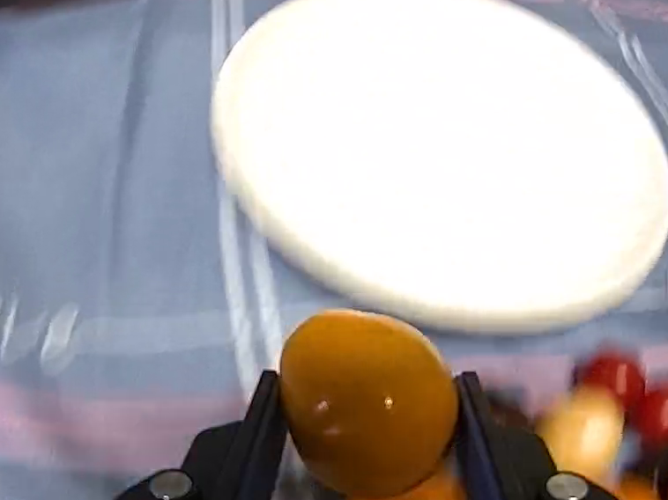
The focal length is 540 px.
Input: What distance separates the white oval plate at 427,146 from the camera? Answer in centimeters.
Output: Estimated at 29.6 cm.
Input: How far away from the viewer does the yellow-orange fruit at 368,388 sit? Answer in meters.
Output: 0.101 m or so.
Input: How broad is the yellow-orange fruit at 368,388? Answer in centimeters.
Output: Around 3.6 cm, I'd say.
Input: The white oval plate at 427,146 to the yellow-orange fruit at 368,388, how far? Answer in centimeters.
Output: About 21.4 cm, straight-line.
